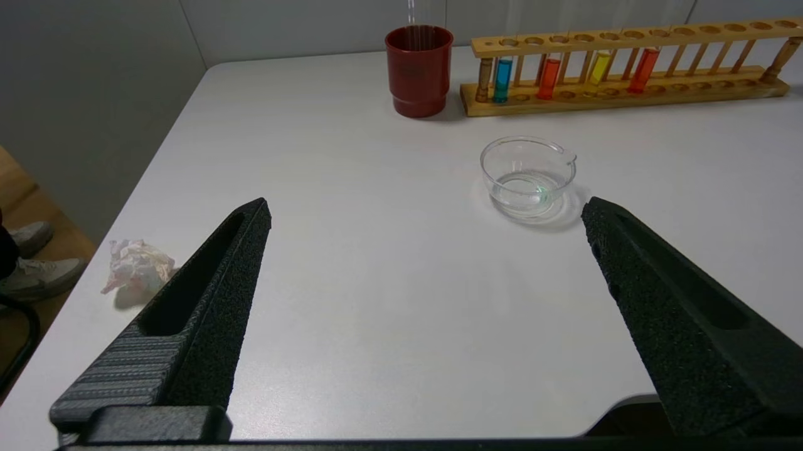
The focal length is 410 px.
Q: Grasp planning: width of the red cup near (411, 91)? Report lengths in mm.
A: ~72 mm
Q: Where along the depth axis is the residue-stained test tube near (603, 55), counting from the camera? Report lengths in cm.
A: ~47.8 cm
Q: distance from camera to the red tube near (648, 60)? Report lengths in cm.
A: ~47.2 cm
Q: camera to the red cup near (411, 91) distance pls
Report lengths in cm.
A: ~48.8 cm
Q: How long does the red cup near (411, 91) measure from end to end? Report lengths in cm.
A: ~11.4 cm
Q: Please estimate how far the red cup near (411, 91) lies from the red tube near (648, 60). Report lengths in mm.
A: ~281 mm
